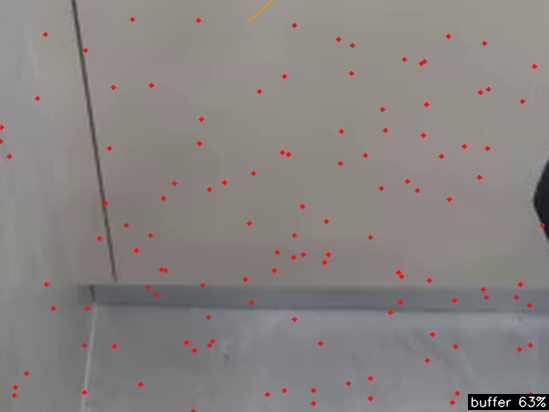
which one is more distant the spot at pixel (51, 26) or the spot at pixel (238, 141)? When the spot at pixel (51, 26) and the spot at pixel (238, 141) are compared by camera distance, the farther is the spot at pixel (238, 141).
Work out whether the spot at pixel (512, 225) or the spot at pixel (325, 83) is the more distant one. Of the spot at pixel (512, 225) and the spot at pixel (325, 83), the one sitting further away is the spot at pixel (512, 225).
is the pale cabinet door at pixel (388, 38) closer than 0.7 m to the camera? Yes.
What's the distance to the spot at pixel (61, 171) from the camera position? The camera sees the spot at pixel (61, 171) at a depth of 0.585 m.
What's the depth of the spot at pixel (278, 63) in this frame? Seen from the camera, the spot at pixel (278, 63) lies at a depth of 0.530 m.
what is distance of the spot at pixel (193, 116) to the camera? The photo places the spot at pixel (193, 116) at a depth of 0.559 m.
